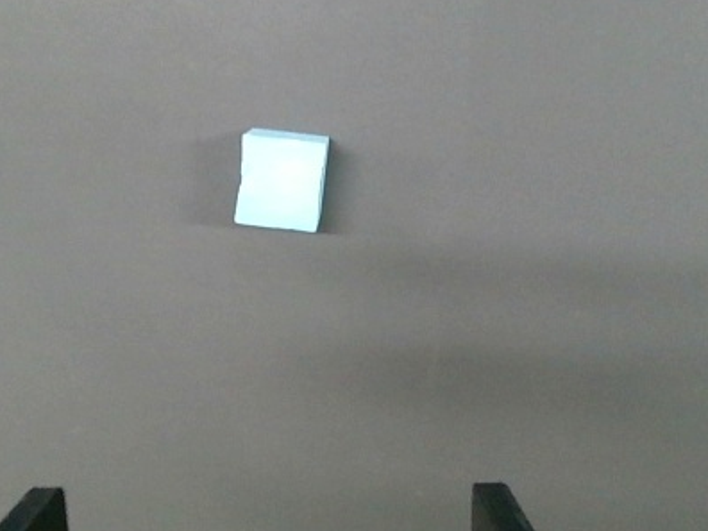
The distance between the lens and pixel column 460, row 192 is 21.1 in.
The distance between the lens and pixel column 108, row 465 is 23.6 in.
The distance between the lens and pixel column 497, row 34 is 19.9 in.
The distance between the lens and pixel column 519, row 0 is 19.7 in.
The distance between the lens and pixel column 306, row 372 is 22.7 in.
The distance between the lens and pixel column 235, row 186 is 21.0 in.
